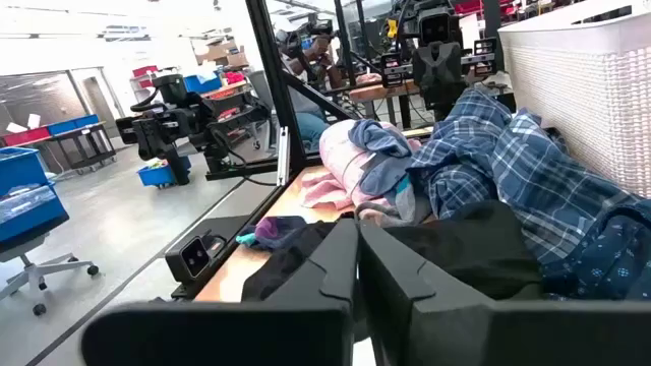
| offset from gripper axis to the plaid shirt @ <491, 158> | Right by 186mm and down by 54mm |
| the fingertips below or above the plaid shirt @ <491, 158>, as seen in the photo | Below |
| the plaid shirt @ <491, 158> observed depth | 393mm |
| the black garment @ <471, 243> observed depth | 307mm |
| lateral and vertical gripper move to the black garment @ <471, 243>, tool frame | Right by 124mm and down by 105mm |
